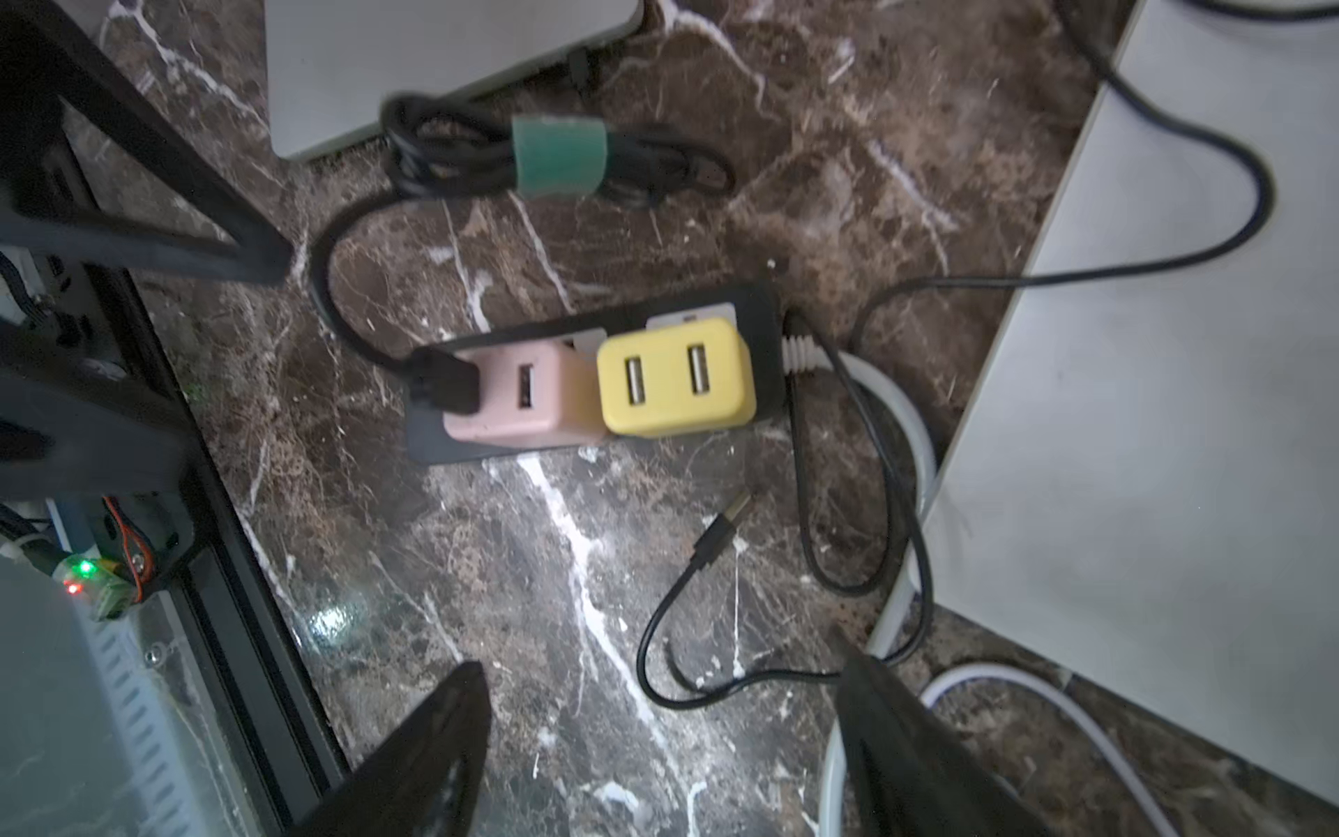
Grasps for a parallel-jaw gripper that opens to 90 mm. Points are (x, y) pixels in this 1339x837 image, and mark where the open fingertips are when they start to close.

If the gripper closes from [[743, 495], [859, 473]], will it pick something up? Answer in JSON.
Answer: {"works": false, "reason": "blocked"}

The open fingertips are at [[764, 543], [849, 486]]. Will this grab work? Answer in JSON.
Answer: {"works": true}

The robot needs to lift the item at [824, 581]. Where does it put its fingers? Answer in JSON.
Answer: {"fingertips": [[772, 534], [842, 527]]}

